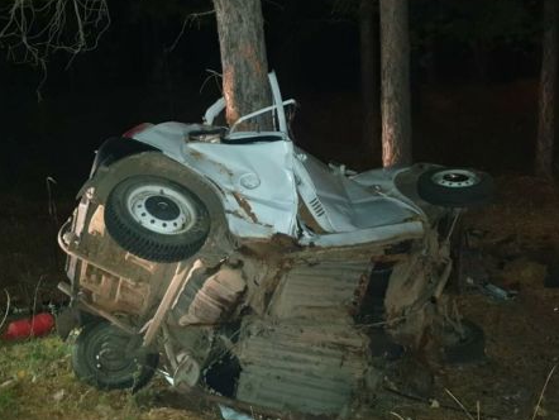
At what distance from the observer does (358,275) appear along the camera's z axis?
5782 millimetres

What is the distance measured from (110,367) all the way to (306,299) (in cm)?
150

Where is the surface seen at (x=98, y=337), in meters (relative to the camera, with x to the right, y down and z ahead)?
(-1.29, 0.91, 5.85)

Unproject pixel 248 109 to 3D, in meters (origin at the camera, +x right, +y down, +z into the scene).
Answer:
(-0.29, -0.93, 7.53)

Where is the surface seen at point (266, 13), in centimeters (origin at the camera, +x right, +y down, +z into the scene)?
(-38, -563, 2318)

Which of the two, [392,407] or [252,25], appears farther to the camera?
[252,25]

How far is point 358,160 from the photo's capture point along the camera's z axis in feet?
57.7

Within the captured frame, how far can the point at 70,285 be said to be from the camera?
595 cm

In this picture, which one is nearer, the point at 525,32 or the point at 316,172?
the point at 316,172

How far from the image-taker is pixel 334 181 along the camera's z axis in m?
6.47

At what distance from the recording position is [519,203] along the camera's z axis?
1260cm

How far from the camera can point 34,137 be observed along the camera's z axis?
21303 mm

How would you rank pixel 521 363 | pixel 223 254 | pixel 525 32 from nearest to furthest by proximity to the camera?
pixel 223 254 → pixel 521 363 → pixel 525 32

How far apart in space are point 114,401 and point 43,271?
5.17 metres

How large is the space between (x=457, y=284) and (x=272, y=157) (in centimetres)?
230

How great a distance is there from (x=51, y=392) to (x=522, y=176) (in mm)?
10616

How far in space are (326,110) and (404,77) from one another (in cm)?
1317

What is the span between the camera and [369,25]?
16579 millimetres

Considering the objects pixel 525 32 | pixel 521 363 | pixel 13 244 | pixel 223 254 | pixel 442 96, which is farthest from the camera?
pixel 442 96

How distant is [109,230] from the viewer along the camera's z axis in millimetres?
5220

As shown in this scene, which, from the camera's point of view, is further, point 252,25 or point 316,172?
point 252,25

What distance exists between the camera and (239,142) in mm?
5675

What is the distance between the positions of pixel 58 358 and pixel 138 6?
13017mm
